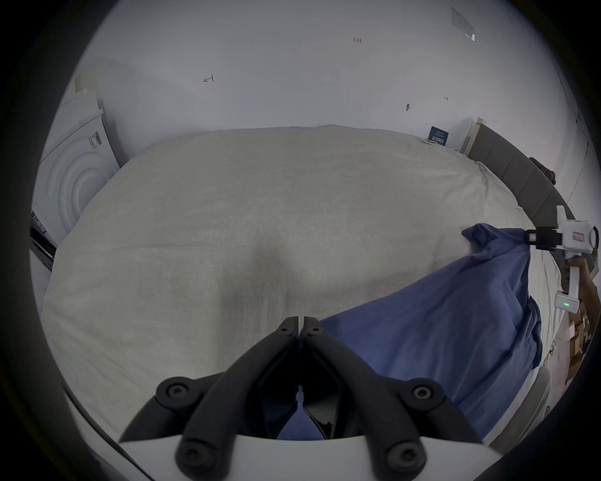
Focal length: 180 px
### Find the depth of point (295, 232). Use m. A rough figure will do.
0.27 m

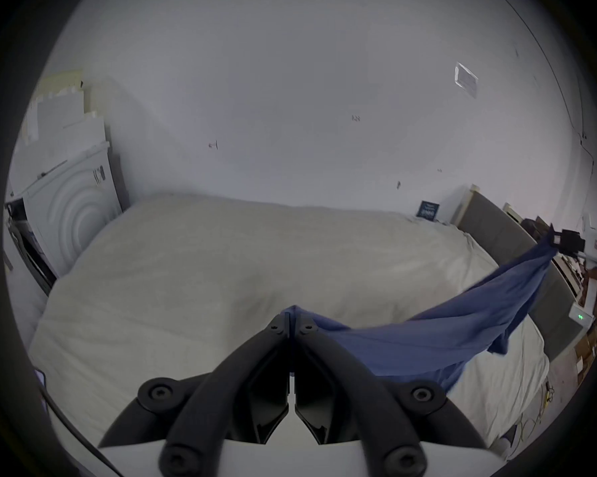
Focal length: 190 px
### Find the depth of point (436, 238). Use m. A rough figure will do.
0.84 m

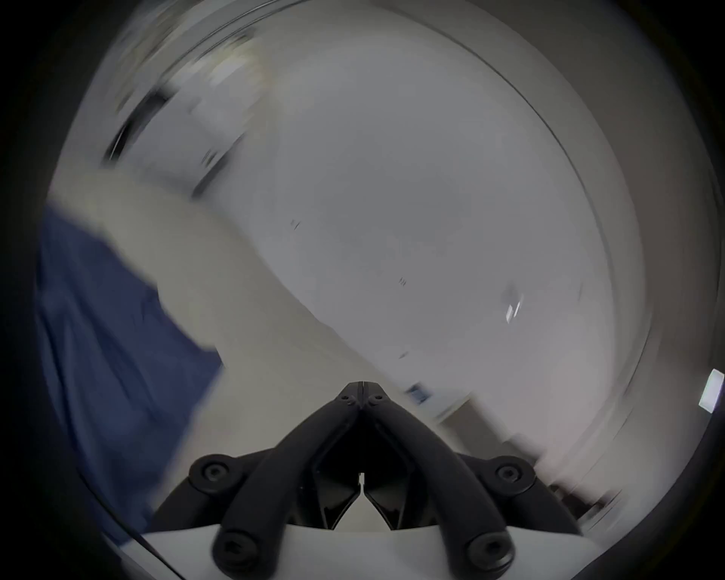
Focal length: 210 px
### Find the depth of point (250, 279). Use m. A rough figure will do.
0.72 m

